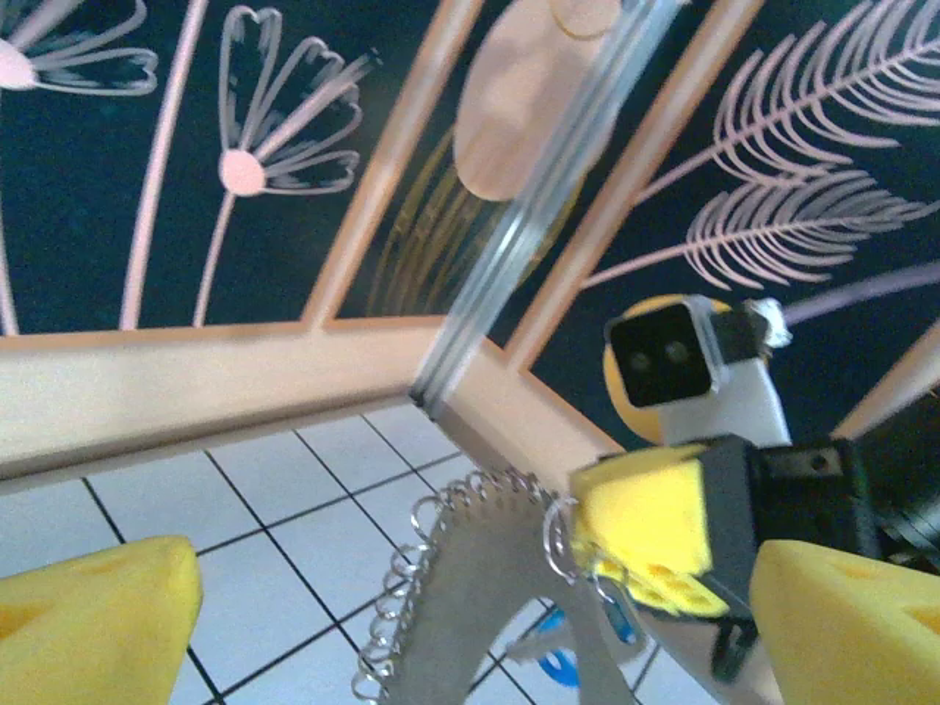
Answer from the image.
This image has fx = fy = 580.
**Is the tile near (174,495) at a distance of less than 30 cm from the tips of the gripper fingers? Answer yes or no.**
No.

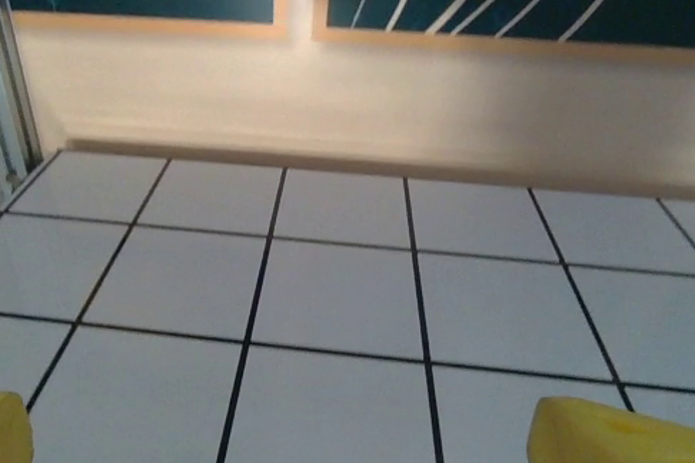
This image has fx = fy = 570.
**Is the tile near (329,453) at a distance of less than 10 cm from the tips of the gripper fingers? Answer yes or no.**
No.

